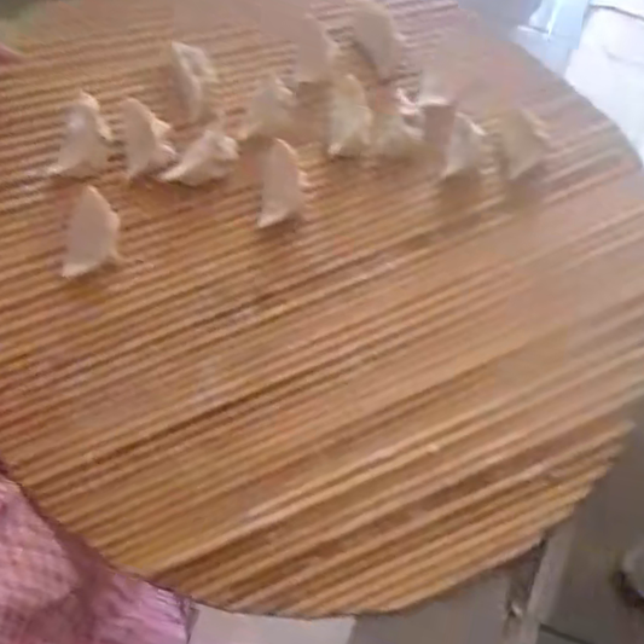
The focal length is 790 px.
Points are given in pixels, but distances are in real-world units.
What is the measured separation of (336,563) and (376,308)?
180 mm

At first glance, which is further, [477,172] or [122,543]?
[477,172]

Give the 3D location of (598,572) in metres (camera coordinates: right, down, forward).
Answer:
(0.183, 0.166, 0.514)

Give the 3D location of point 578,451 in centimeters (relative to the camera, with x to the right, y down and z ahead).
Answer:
(17.3, 8.7, 52.7)

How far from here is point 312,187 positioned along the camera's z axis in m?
0.599

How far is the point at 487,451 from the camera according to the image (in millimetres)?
533

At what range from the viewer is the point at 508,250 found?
59.2cm

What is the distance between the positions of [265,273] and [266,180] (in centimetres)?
7.2

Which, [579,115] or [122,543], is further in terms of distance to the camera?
[579,115]

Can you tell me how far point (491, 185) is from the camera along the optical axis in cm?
60.8

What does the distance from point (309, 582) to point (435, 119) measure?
14.01 inches

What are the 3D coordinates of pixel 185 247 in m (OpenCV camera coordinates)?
(-0.099, -0.054, 0.579)

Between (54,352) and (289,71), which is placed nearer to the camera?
(54,352)

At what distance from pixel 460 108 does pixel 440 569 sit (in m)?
0.348

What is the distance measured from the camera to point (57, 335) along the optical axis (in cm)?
54.6

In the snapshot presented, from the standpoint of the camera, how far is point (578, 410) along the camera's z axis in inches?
21.15

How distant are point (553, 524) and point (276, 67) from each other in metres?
0.398

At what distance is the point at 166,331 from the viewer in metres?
0.562

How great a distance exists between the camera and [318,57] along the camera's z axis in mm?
634

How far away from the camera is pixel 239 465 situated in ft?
1.760

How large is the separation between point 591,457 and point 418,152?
0.855 feet
